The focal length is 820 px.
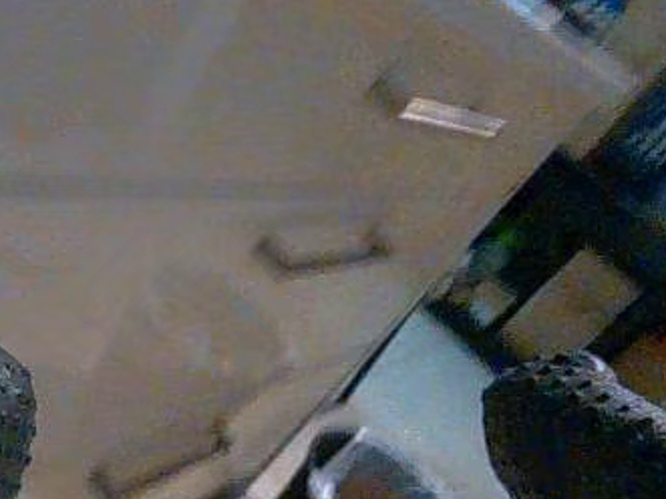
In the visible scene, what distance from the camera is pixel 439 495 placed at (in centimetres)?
98.9

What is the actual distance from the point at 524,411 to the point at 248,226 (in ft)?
1.538

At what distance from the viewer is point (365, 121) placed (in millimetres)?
570

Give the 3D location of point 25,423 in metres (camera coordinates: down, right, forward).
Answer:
(0.021, -0.037, 0.091)

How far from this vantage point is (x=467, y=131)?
0.752 metres

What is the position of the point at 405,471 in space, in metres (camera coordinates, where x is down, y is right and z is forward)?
(0.276, 0.088, 1.001)

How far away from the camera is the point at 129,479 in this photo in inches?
31.38

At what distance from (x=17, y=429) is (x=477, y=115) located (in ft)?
2.217

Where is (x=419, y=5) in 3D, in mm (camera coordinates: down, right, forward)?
(-144, 48, 501)

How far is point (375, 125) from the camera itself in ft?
1.926

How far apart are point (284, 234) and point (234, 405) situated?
0.300 metres

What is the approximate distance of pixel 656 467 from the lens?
78mm

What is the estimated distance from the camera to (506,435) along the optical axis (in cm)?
10.3

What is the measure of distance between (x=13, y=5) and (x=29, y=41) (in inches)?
0.73

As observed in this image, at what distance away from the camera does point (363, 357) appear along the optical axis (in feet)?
3.426

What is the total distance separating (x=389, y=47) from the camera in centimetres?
51.1
